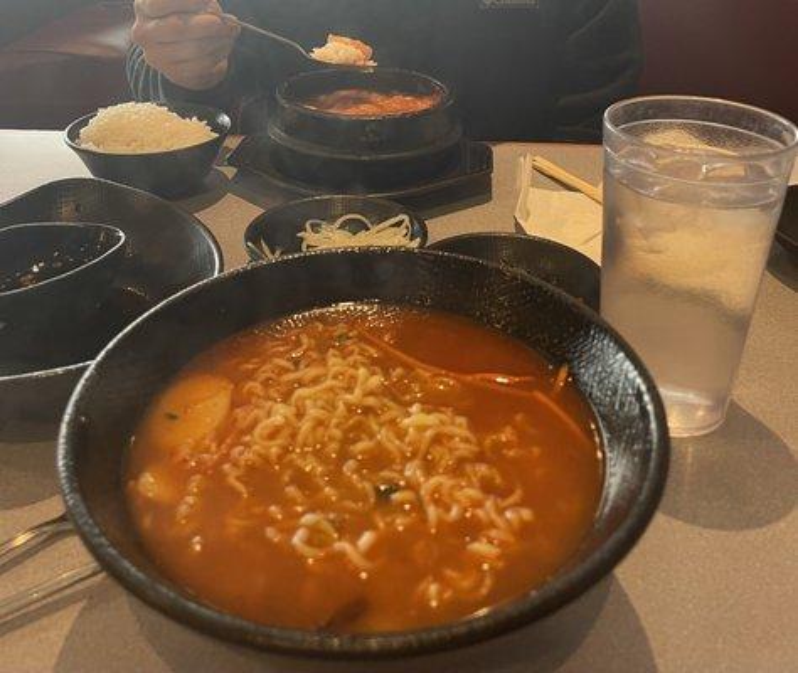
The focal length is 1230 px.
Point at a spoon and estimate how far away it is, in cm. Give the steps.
Location: (285, 42)
Edge pixels: (224, 17), (369, 68)
Span in the image = sqrt((369 - 224)^2 + (68 - 17)^2) = 154 px
Actual span ≈ 11.1 cm
Distance = focal length * actual span / span in the image = 1230 * 11.1 / 154 = 88.7 cm
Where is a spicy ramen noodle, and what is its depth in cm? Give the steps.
Location: (364, 470)
Edge pixels: (128, 483), (600, 460)
Span in the image = sqrt((600 - 128)^2 + (483 - 460)^2) = 473 px
Actual span ≈ 18.9 cm
Distance = focal length * actual span / span in the image = 1230 * 18.9 / 473 = 49.1 cm
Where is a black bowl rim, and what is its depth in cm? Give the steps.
Location: (369, 641)
Edge pixels: (81, 530), (652, 515)
Span in the image = sqrt((652 - 81)^2 + (530 - 515)^2) = 571 px
Actual span ≈ 18.9 cm
Distance = focal length * actual span / span in the image = 1230 * 18.9 / 571 = 40.7 cm
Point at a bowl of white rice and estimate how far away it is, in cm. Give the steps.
Location: (150, 145)
Edge pixels: (66, 142), (221, 145)
Span in the image = sqrt((221 - 66)^2 + (145 - 142)^2) = 155 px
Actual span ≈ 10.0 cm
Distance = focal length * actual span / span in the image = 1230 * 10.0 / 155 = 79.4 cm
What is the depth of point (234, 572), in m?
0.458
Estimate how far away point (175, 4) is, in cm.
85.4
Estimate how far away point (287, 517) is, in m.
0.477
